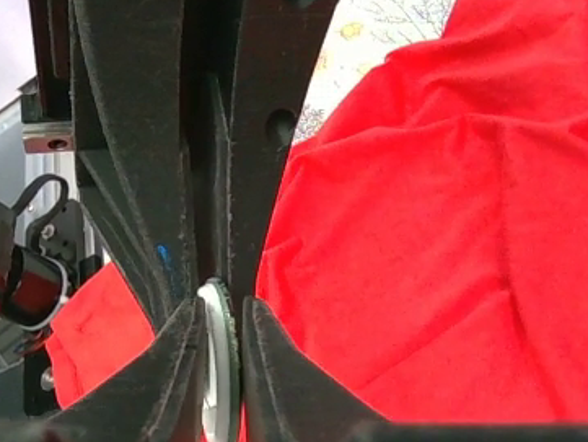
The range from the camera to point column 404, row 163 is 429 mm.
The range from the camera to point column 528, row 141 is 382 mm.
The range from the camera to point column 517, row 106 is 405 mm.
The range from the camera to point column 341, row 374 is 395 mm.
